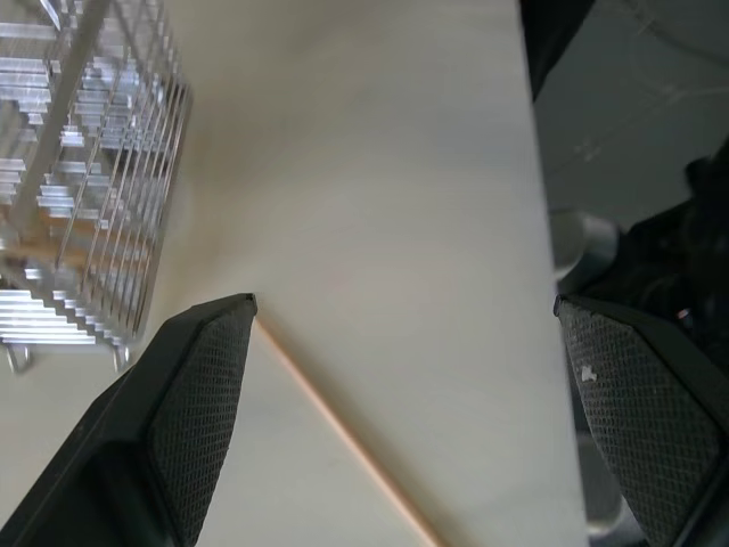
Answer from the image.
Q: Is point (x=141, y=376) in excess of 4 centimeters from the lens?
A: Yes
